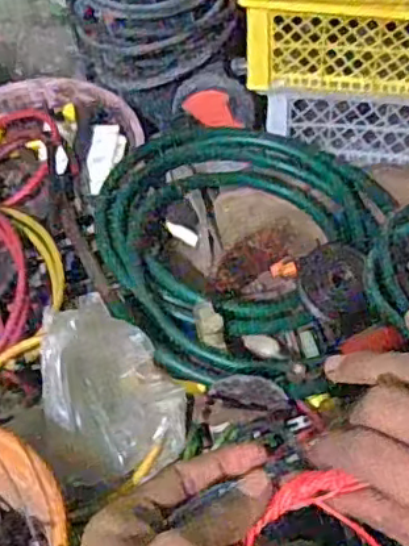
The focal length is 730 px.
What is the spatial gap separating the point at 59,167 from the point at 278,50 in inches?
12.93

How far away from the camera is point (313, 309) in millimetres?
879

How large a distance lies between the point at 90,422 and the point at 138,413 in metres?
0.054

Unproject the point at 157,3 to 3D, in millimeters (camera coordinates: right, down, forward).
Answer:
(-59, -346, 989)

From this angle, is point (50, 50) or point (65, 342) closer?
point (65, 342)

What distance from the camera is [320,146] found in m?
1.082

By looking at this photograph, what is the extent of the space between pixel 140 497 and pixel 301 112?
0.807 metres

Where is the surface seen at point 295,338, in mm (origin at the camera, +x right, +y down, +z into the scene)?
(113, 82, 895)

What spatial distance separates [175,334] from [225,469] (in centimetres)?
50.7

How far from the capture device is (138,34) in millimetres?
1006

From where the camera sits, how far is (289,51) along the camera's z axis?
3.143ft

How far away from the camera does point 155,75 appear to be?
1.032m

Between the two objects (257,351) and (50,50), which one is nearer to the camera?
(257,351)

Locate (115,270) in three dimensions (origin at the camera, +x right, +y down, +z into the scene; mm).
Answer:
(-106, -1, 890)

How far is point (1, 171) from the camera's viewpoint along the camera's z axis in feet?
3.628

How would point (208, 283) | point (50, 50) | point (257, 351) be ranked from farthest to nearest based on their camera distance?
point (50, 50), point (208, 283), point (257, 351)

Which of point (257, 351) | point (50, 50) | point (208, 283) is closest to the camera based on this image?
point (257, 351)

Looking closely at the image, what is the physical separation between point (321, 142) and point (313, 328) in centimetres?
31.5

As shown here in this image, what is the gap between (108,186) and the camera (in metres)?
0.989

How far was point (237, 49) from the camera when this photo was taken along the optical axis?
3.416 feet

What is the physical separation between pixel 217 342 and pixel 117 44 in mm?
440

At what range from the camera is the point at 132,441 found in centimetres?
75.1

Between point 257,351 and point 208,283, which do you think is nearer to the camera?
point 257,351
